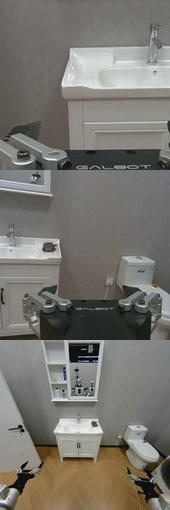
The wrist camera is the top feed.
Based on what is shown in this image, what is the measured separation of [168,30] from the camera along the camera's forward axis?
1315mm

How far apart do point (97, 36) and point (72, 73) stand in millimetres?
320

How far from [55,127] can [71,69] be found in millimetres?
499

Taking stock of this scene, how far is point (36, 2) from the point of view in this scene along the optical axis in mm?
1282

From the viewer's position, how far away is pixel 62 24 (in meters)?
1.316

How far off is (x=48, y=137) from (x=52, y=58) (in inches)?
17.94

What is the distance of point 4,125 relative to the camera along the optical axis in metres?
1.522

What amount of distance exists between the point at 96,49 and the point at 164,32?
34.8 cm

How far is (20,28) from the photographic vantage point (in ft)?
4.356

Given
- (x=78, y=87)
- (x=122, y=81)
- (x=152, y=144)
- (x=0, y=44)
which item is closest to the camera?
(x=78, y=87)

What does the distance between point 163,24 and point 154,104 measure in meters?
0.535

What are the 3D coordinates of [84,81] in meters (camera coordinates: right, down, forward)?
(-0.002, -0.014, 1.012)

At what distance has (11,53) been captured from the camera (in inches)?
54.07

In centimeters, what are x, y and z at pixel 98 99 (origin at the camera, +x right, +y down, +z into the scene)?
(4.8, 4.8, 94.2)

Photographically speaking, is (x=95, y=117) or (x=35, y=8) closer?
(x=95, y=117)

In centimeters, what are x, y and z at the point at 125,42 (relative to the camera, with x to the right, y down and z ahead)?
(20.3, -21.4, 134.1)

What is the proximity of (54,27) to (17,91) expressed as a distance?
1.302 feet

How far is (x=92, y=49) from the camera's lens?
1.339m

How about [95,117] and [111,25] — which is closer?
[95,117]

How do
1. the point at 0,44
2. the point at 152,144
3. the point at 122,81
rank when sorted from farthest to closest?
the point at 0,44 → the point at 122,81 → the point at 152,144

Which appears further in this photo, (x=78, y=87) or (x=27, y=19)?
(x=27, y=19)

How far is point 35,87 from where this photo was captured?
1436 mm

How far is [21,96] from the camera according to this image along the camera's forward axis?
1.458m
